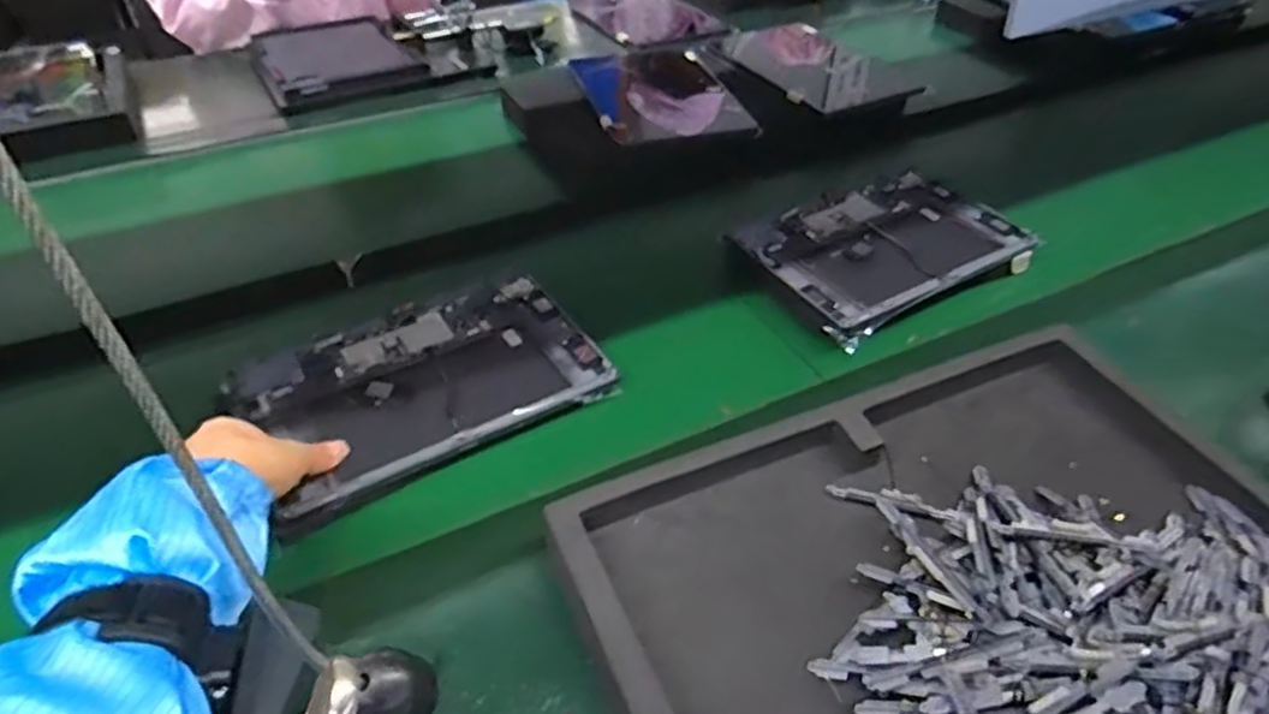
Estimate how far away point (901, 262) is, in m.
0.69
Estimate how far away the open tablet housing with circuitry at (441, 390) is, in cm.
57.6
